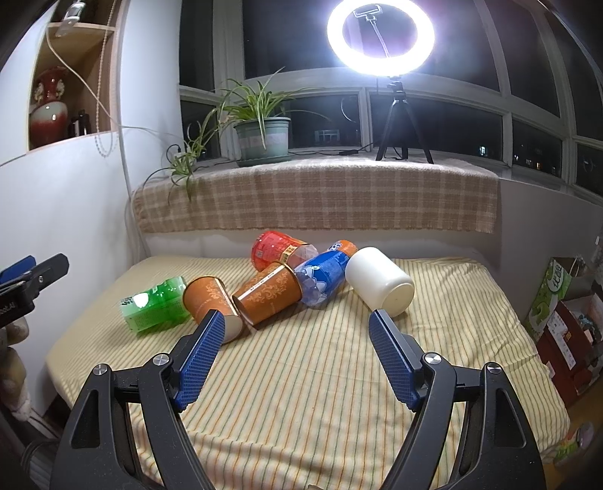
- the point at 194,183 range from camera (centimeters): 48.6
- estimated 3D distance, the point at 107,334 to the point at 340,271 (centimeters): 42.4
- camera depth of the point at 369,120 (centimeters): 97.1
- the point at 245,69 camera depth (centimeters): 95.2
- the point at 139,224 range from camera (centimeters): 57.1
